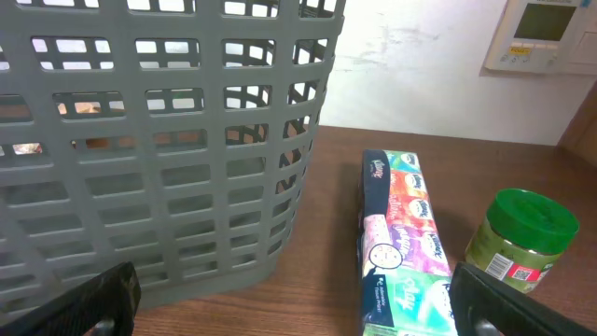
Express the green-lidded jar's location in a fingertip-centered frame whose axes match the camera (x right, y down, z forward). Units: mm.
(201, 19, 164)

